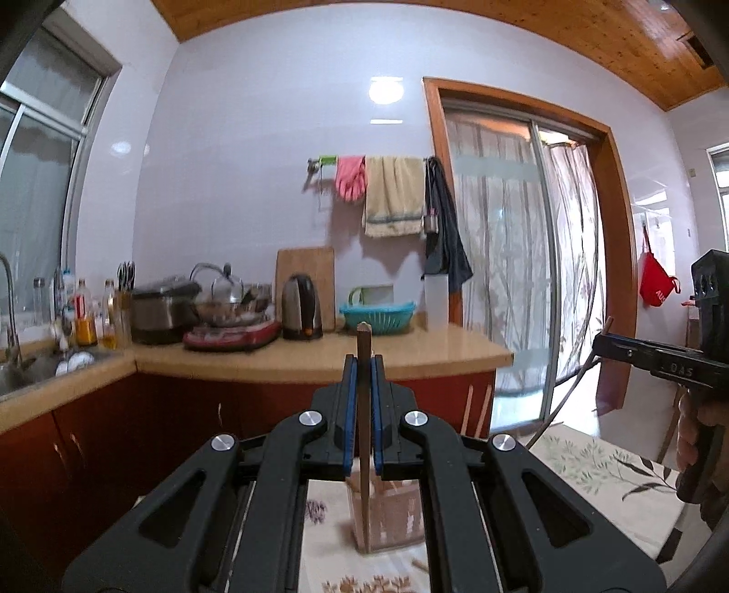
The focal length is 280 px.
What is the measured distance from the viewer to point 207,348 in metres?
0.767

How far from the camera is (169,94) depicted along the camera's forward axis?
3.728ft

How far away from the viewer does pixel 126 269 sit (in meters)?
0.859

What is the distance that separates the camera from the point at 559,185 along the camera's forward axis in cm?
145.3

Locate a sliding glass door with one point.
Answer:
(524, 263)

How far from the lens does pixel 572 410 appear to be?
147.1 centimetres

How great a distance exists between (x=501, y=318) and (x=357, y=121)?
4.287ft

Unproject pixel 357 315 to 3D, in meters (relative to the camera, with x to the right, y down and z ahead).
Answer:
(-0.022, 0.073, 0.966)

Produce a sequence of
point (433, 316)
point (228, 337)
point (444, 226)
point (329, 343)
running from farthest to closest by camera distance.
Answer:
point (444, 226) > point (433, 316) > point (329, 343) > point (228, 337)

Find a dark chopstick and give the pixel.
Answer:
[362,410]

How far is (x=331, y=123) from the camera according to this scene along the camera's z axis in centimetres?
117.7

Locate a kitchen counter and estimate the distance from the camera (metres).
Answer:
(319, 361), 0.703 metres

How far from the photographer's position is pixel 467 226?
1.453 meters

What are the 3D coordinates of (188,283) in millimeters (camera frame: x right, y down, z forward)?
(-686, -43, 946)

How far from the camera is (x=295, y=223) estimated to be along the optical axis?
1.196m

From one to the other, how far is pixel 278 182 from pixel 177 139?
0.760 meters

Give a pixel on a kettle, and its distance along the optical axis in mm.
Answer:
[301,311], 929 mm

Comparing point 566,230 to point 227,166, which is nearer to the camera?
point 227,166

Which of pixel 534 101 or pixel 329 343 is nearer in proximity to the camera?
pixel 329 343

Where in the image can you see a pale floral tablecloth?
[592, 469]

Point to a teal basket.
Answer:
[377, 315]

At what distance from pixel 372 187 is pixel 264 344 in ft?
2.432
